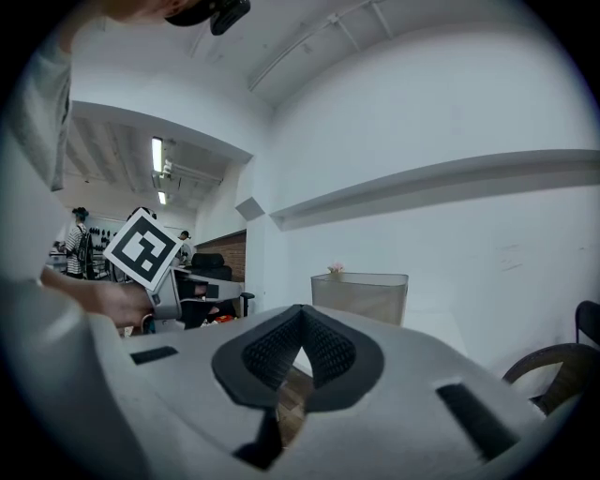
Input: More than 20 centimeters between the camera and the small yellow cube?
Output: I don't see a small yellow cube.
Input: Which is nearer to us in this shot, the point at column 392, row 315 or the point at column 193, row 199?
Output: the point at column 392, row 315
Input: In this image, which is closer: the point at column 271, row 305 or the point at column 190, row 181?
Output: the point at column 271, row 305
Input: Point to the container.
Output: column 359, row 294
